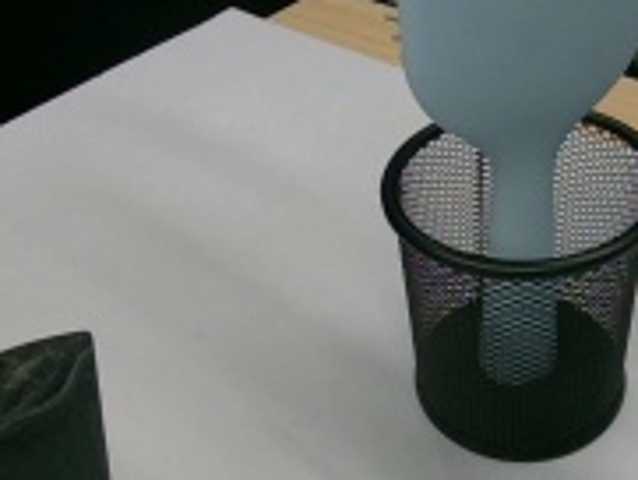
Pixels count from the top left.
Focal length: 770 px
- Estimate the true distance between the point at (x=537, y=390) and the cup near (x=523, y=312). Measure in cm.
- Close to 3.9 cm.
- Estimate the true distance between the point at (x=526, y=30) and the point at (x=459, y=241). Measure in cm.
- Close to 11.0 cm.
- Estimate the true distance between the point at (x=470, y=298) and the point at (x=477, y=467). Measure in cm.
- Close to 8.1 cm.
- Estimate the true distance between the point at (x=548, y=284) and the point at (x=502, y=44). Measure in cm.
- Close to 6.7 cm.
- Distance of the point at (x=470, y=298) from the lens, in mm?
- Estimated at 227 mm.
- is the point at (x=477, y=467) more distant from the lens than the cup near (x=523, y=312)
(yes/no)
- Yes.
